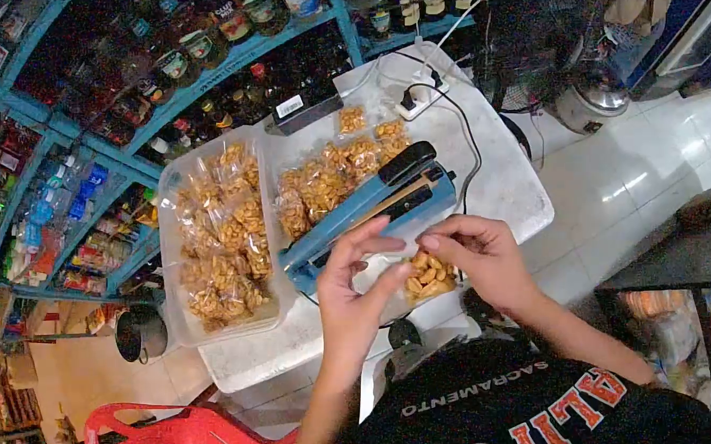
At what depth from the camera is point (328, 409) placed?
245 millimetres

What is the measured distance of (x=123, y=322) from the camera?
1.41 m

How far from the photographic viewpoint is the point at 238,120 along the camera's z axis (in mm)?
750

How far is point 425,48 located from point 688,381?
1.28 m

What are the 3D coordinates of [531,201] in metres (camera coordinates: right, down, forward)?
(0.295, -0.041, 0.496)

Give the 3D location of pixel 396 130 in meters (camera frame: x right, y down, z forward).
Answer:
(0.070, -0.166, 0.570)

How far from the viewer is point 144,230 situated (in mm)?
1042

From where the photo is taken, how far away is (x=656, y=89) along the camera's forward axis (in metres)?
1.00

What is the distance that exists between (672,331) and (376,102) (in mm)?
1104

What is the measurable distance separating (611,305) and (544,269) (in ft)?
1.01

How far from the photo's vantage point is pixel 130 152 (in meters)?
0.61

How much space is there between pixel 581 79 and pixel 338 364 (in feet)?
4.66

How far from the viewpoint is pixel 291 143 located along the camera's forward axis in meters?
0.61

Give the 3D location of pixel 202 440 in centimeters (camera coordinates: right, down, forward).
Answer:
(-58.9, 74.2, 88.2)

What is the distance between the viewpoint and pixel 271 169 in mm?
602

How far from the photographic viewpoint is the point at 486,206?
0.51m
